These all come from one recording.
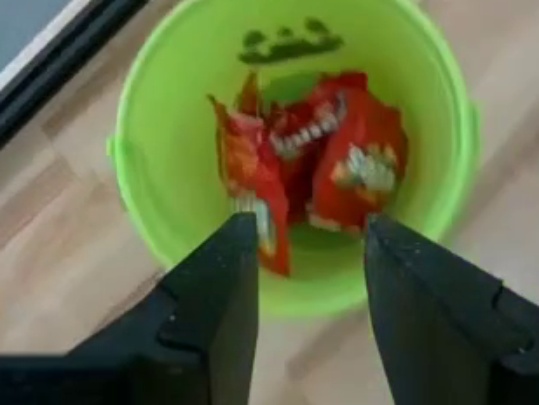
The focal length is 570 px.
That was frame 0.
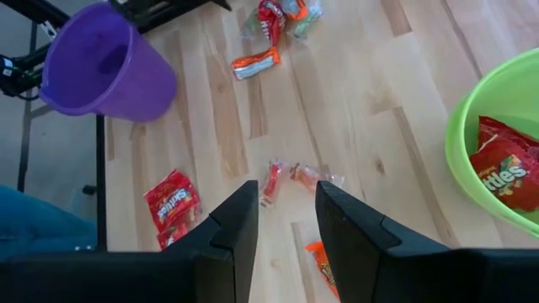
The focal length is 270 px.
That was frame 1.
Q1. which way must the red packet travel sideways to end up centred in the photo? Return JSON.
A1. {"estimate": "right"}

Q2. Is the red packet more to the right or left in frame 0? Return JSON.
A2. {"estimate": "right"}

